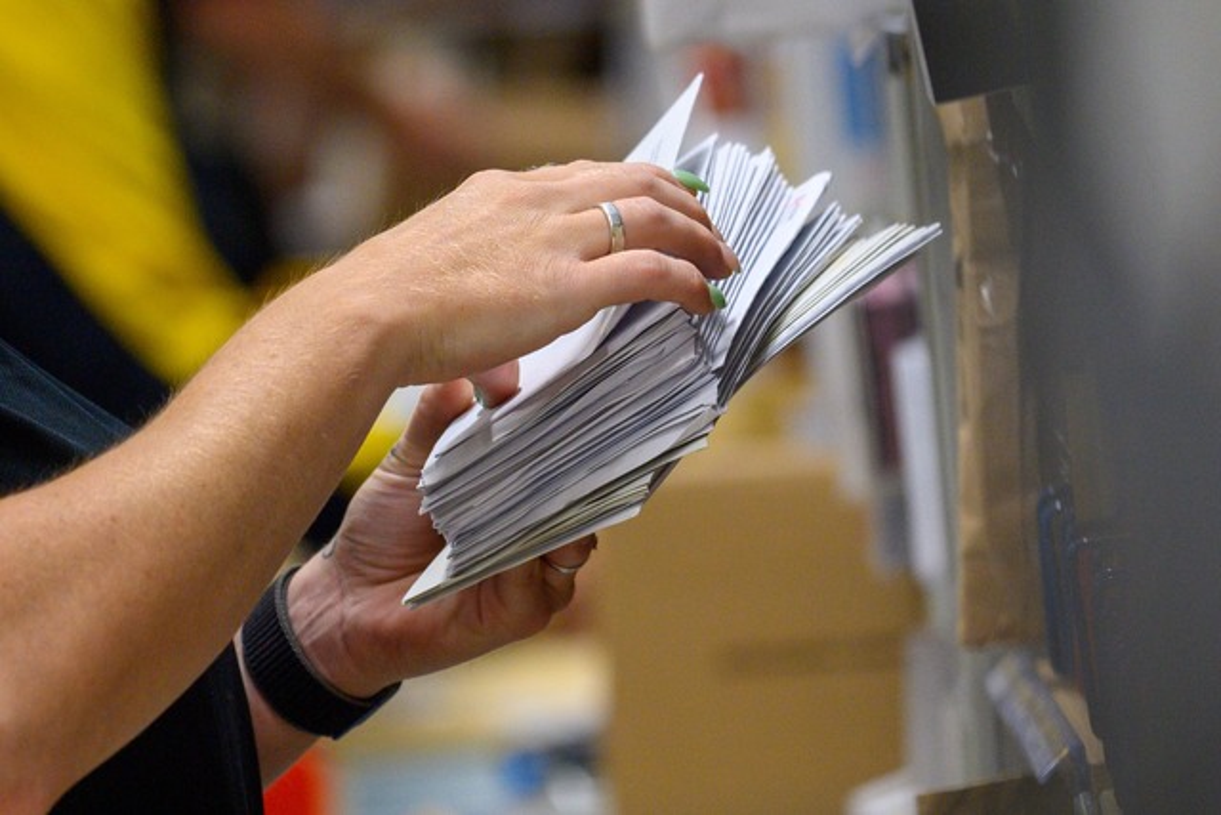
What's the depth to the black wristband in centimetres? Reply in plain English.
The range from the camera to the black wristband is 98.2 centimetres.

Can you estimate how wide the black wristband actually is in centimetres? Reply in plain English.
Width-wise, the black wristband comes in at 2.1 centimetres.

